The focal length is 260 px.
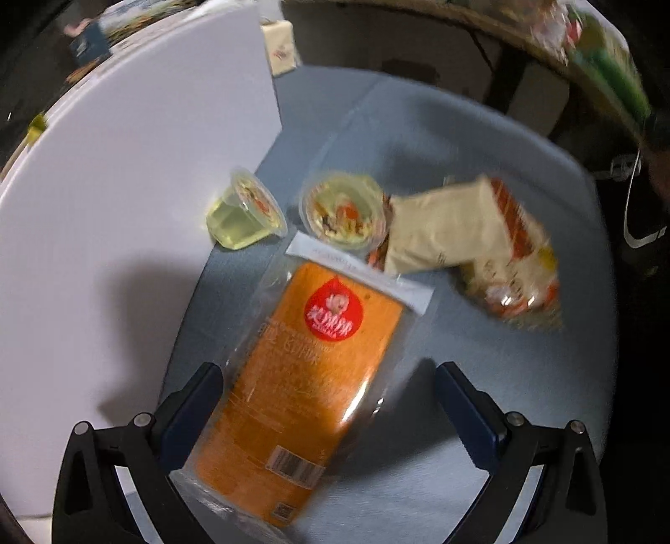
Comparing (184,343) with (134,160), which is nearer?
(134,160)

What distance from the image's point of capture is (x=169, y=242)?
0.102m

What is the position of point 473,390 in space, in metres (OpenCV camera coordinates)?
(0.055, 0.038, 0.082)

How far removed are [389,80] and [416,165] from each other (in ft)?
0.551

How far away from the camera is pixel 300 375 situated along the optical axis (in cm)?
10.5

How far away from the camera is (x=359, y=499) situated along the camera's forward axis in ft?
0.308

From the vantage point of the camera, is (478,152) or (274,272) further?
(478,152)

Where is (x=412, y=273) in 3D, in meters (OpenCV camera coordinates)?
(0.044, -0.009, 0.134)

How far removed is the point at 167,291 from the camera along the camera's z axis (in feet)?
0.360

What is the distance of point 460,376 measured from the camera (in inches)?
3.66

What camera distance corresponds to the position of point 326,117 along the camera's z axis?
0.188 meters

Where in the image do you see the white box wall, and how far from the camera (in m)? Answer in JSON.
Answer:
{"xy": [125, 209], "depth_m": 0.071}

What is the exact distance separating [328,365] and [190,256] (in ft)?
0.294

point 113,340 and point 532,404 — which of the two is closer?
point 113,340

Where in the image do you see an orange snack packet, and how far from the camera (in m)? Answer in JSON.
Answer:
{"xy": [310, 385], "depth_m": 0.104}

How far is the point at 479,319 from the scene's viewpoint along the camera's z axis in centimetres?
12.3

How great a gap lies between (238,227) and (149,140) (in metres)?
0.066

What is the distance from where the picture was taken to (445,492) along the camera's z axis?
0.301ft

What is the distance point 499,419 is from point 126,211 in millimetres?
151
